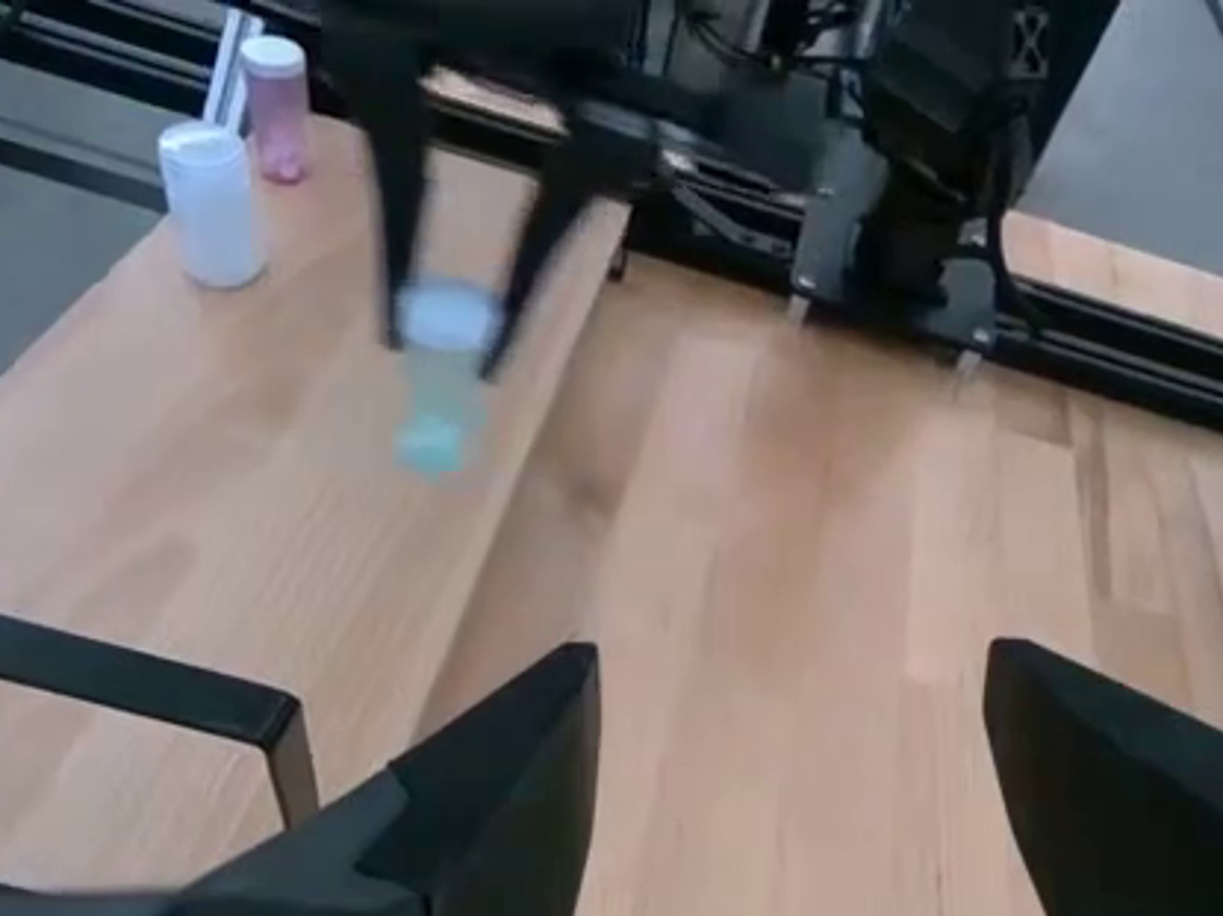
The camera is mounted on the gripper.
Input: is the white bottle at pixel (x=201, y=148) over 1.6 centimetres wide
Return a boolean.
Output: true
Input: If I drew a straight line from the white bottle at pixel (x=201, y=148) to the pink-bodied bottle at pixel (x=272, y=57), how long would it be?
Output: ~8.5 centimetres
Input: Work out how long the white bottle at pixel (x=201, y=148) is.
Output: ~6.7 centimetres
